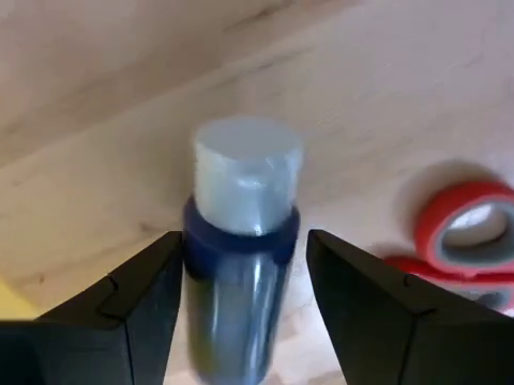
> How far is the red scissors @ column 479, row 235 from where the fingertips are?
0.096 meters
> Tell me how to nudge the arm so it's aiming right at the small paint bottle @ column 238, row 241.
left: 0.006 meters, then up: 0.011 meters
> How far from the camera would you say the small paint bottle @ column 238, row 241 is?
0.091 meters
